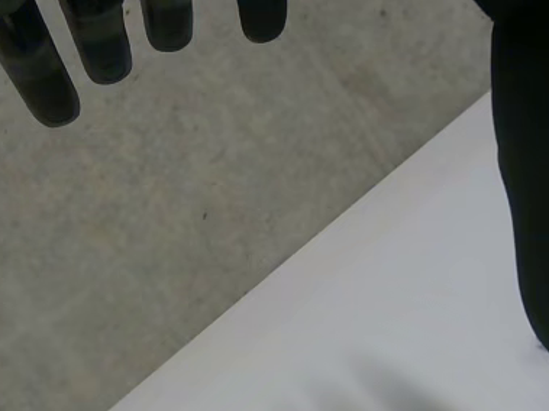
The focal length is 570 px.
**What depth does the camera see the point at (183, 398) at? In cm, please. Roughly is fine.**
The depth is 51 cm.

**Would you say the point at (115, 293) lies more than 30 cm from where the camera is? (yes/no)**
Yes

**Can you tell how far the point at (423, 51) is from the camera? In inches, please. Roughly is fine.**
The camera is 27 in from the point at (423, 51).

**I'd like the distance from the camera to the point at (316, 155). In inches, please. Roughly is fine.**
Its depth is about 26 in.

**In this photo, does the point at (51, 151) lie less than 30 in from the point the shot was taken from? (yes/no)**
Yes

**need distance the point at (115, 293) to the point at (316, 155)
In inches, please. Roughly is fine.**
~11 in

